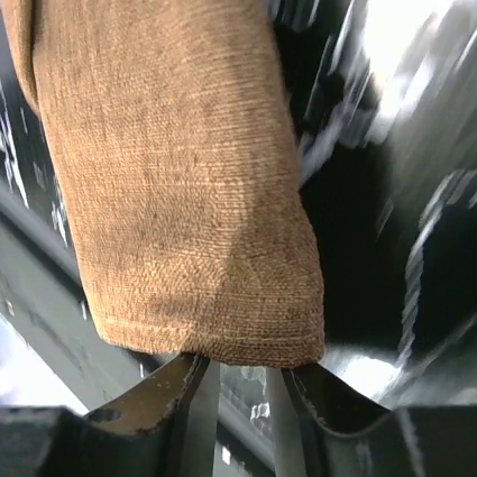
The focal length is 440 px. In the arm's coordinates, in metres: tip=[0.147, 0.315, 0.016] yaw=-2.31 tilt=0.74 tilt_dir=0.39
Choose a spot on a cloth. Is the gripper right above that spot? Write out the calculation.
Cloth: pixel (156, 98)
Where the gripper would land: (254, 319)
Gap right in the image ≈ -0.013 m
Gap up in the image ≈ 0.075 m
Image right, in the arm's axes = (cos(yaw), sin(yaw)) = (cos(-2.31), sin(-2.31)) = (-0.674, -0.739)
Image up, in the arm's axes = (-sin(yaw), cos(yaw)) = (0.739, -0.674)
Move = gap right × image right + gap up × image up = -0.013 × (-0.674, -0.739) + 0.075 × (0.739, -0.674) = (0.064, -0.041) m
Target = tip + move = (0.147, 0.315) + (0.064, -0.041) = (0.211, 0.274) m
Length of the move = √(0.064² + (-0.041)²) = 0.076 m
Lined up (within 0.02 m)? 0.076 ≥ 0.02, so no
